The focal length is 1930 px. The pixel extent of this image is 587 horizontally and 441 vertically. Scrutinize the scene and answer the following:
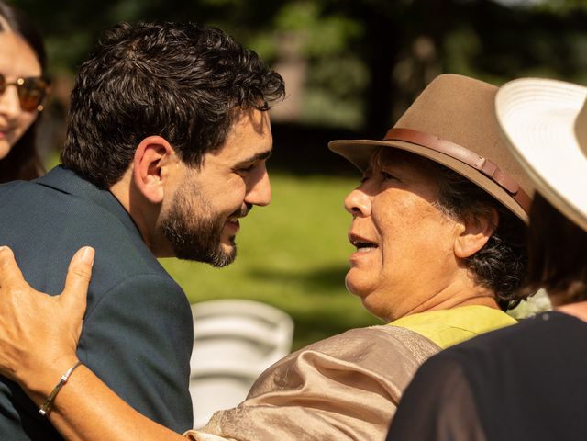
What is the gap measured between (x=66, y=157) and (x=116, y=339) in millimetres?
1055

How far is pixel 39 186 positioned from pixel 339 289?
59.9ft

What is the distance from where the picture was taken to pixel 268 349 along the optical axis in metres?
12.6

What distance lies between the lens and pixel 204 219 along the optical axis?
5.87 m

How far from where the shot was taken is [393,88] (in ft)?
173

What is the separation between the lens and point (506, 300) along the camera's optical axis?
605 centimetres

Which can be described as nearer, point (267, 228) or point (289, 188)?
point (267, 228)

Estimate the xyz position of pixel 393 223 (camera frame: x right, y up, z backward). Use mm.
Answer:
(314, -10, -6035)

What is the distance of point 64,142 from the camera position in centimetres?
598

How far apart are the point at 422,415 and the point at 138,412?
1.85 meters

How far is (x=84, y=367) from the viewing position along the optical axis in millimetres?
4820

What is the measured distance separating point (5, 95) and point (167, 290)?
394 centimetres

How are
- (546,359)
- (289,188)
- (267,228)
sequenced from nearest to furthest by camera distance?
(546,359) → (267,228) → (289,188)

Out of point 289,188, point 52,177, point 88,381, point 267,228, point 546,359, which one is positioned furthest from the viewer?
point 289,188

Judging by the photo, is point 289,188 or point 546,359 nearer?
point 546,359

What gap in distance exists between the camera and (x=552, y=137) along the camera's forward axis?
3.64 meters

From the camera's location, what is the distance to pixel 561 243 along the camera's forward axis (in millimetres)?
3348

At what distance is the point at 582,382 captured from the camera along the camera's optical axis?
3086mm

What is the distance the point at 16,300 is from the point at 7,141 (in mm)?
4283

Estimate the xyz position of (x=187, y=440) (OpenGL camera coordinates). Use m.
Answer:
(-0.27, -0.56, -4.92)

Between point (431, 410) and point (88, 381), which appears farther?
point (88, 381)

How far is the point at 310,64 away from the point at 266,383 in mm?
48890

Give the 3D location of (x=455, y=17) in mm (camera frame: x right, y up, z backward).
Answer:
(4036, 5042, -48187)
